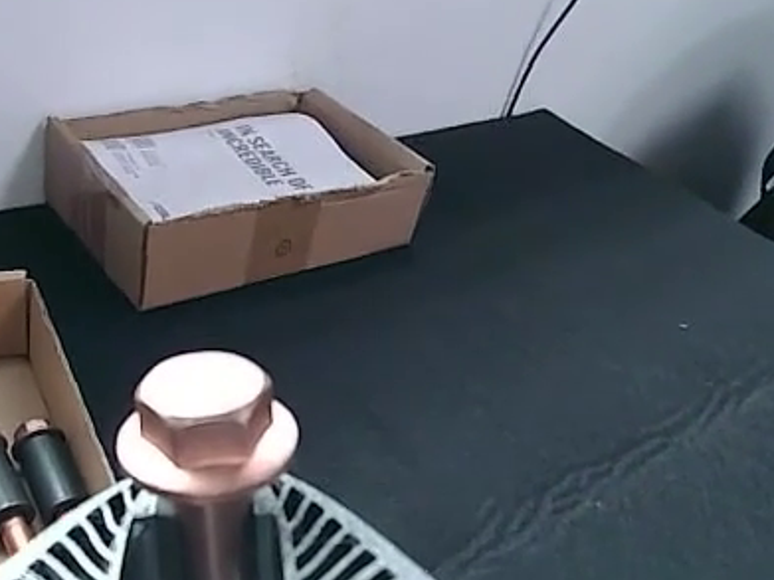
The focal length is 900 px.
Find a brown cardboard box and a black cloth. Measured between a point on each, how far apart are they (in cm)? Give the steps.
Brown cardboard box: at (165, 262), depth: about 43.4 cm
Black cloth: at (644, 434), depth: about 45.4 cm
Difference across the image: about 25.3 cm
Depth difference = 45.4 - 43.4 = 2.0 cm
Straight-line distance = sqrt(difference across the image^2 + depth difference^2) = sqrt(25.3^2 + 2.0^2) = 25.4 cm
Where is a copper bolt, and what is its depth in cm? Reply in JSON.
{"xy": [208, 438], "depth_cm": 10.8}
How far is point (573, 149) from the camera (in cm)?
74.0
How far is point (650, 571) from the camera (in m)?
0.380
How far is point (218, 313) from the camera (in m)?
0.457
